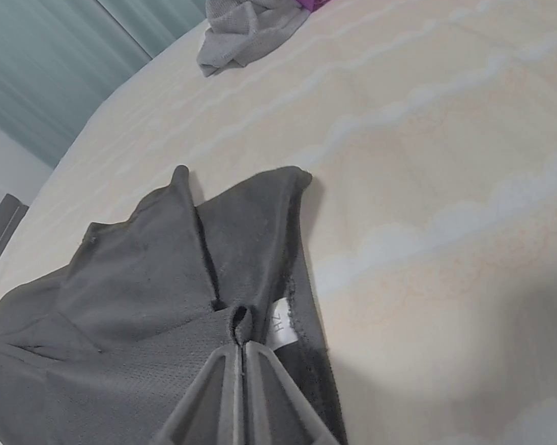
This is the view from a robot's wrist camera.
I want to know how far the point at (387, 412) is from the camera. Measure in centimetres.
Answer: About 7.2 centimetres.
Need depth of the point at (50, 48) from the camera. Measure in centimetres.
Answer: About 107.8 centimetres.
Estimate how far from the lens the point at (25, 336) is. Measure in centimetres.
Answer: About 18.0 centimetres.
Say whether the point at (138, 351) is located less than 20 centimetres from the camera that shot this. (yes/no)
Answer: Yes.
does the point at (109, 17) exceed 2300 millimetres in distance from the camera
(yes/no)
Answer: No.
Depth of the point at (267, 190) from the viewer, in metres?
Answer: About 0.131 metres.
